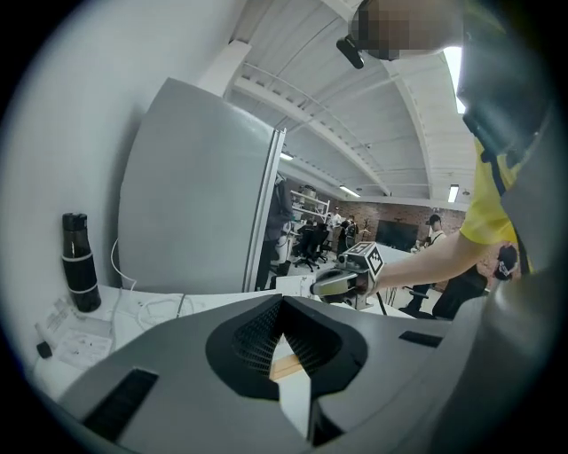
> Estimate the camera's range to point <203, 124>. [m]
From the lens, point <203, 124> is about 0.354 metres away.
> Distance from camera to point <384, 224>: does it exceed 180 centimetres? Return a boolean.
True
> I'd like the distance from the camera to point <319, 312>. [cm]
The camera sees point <319, 312> at a depth of 7.0 centimetres.
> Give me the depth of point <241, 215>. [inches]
The distance between the lens and point <241, 215> is 20.9 inches.
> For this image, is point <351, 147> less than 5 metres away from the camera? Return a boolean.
True
